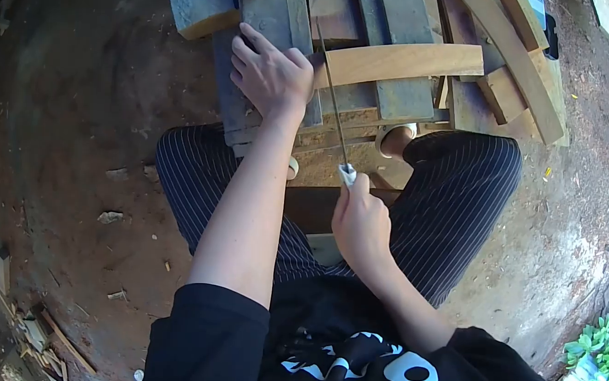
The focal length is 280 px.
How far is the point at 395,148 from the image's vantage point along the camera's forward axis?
0.738 meters

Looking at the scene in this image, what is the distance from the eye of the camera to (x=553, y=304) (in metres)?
1.185

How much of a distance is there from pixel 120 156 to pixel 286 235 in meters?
0.972

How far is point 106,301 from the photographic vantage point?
1197 millimetres

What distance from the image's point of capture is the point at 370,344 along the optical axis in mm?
261

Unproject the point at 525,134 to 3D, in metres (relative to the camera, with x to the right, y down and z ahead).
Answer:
(0.403, -0.115, 0.396)

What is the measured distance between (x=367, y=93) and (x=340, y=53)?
72mm

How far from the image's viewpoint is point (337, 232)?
0.335 meters

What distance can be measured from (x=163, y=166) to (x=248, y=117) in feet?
0.551

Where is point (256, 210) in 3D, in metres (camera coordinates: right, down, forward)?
(-0.037, 0.015, 0.213)

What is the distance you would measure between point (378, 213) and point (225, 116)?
27.8 centimetres

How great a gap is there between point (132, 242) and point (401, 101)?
1273mm

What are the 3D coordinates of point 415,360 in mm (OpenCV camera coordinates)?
(95, 145, 197)

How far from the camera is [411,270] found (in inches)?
16.84

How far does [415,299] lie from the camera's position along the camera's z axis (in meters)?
0.320

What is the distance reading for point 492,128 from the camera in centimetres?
39.9

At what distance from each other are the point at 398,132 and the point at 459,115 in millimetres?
369

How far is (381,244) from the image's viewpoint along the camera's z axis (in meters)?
0.321
